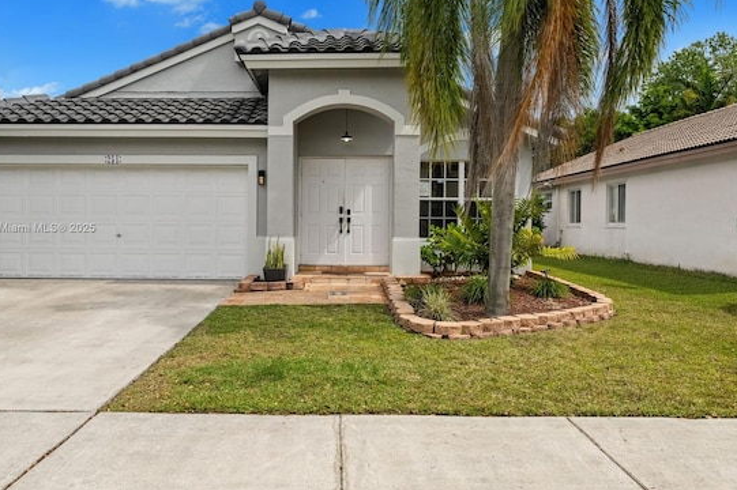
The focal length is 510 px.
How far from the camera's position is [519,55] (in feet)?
20.0

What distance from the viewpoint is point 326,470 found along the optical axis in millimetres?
3062

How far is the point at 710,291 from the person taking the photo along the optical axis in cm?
965

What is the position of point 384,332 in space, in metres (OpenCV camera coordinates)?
(0.20, 1.06, 6.22)

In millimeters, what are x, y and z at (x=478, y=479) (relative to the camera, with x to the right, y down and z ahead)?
(636, 1356, 2999)

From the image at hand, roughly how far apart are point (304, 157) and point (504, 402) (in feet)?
26.7

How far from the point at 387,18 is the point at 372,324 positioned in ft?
13.2

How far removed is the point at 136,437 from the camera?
343 cm

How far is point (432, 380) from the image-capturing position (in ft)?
14.9

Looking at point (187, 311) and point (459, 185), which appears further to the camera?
point (459, 185)

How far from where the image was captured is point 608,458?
129 inches

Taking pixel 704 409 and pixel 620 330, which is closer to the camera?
pixel 704 409

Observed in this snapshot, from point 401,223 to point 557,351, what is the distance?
4862 mm

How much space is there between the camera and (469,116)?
23.4 feet

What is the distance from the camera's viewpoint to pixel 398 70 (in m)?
9.64

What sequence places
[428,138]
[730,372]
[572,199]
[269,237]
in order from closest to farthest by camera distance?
[730,372], [428,138], [269,237], [572,199]

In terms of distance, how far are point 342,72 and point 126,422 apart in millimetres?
7729

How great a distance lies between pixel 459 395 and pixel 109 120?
9.15 meters

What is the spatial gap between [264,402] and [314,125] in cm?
814

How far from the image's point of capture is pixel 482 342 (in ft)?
19.1

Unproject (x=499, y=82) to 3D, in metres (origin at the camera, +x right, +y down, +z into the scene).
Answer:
(1.69, -2.11, 6.54)

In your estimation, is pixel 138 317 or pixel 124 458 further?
pixel 138 317

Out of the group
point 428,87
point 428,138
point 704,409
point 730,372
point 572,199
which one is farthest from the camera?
point 572,199
